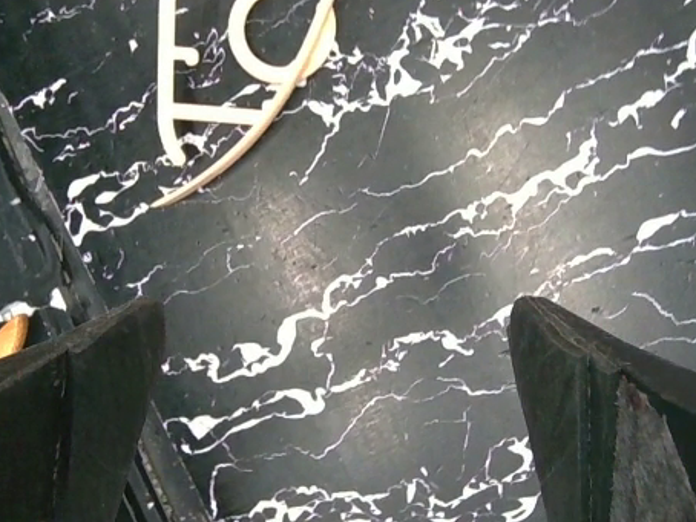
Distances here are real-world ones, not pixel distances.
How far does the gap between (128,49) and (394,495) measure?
0.335 metres

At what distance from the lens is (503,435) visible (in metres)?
0.378

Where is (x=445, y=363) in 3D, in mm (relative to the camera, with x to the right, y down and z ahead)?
(61, 64, 379)

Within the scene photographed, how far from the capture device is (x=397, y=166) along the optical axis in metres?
0.369

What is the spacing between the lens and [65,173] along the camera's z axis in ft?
1.324

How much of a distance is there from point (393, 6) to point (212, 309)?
223 mm

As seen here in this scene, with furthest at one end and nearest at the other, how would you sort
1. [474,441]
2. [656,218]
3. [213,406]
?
[213,406] > [474,441] > [656,218]

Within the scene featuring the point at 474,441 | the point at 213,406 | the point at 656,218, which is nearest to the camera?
the point at 656,218

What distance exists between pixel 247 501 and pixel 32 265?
0.710 feet

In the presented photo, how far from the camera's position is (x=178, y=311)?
1.320 ft

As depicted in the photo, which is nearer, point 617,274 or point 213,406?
point 617,274

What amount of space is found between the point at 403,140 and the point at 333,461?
0.212 metres

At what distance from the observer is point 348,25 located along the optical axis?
1.195 ft

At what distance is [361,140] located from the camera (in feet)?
1.217

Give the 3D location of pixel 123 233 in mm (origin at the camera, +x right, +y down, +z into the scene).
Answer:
(-148, -18, 402)

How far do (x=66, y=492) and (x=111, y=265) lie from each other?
32.5 cm

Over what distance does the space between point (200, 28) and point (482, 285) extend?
0.786ft

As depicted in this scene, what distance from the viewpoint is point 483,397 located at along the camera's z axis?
37.8cm

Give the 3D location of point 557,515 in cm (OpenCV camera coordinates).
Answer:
(4.1, 5.0, 11.8)

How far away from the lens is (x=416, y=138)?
36.6cm

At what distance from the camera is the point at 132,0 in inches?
15.09

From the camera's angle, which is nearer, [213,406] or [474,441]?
[474,441]
